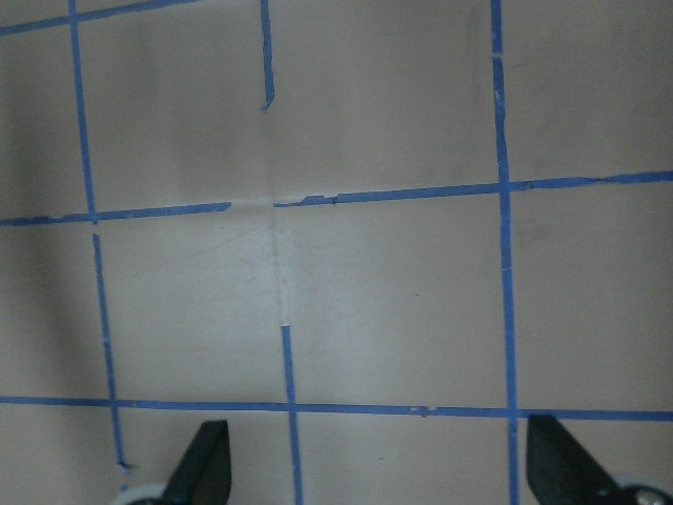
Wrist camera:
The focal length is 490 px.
closer to camera: point x=104, y=484 or point x=414, y=387?
=> Going with point x=414, y=387.
the depth at point x=248, y=300? Answer in centimetres.
=> 57.4 cm or so.
What depth does the camera see point x=610, y=403 at? Answer in centimetres.
=> Depth: 49.9 cm.
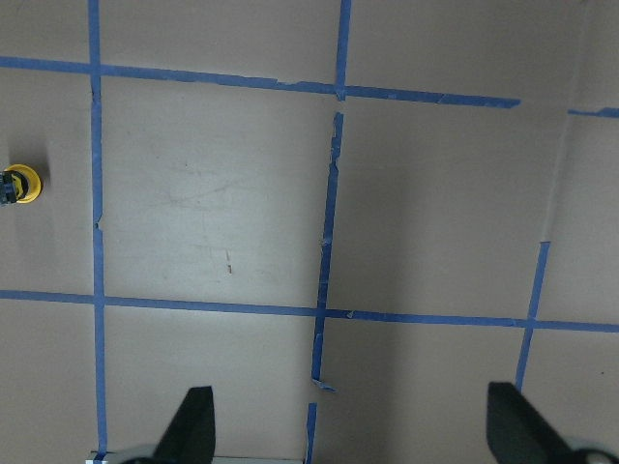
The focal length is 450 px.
the depth at point x=570, y=282? Answer in centimetres.
=> 50.5 cm or so.
What depth does the camera see point x=128, y=150 at? Answer in centimetres.
=> Depth: 45.2 cm.
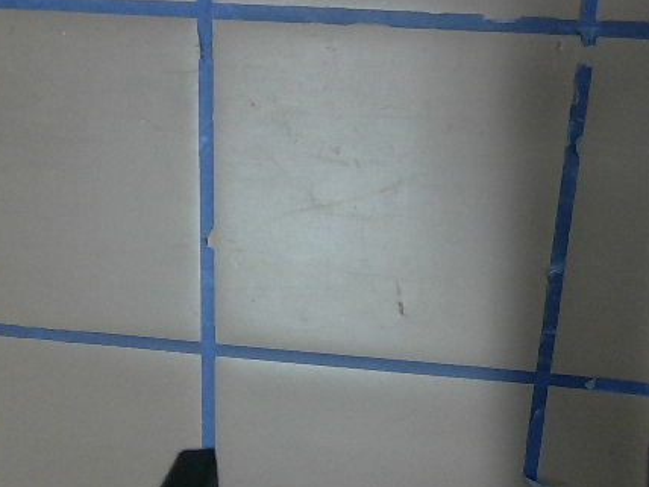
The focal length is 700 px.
the depth at point x=163, y=61? Answer in centimetres.
=> 46.1 cm or so.
What depth does the camera see point x=203, y=430 at? Answer in centimetres.
=> Depth: 54.9 cm.
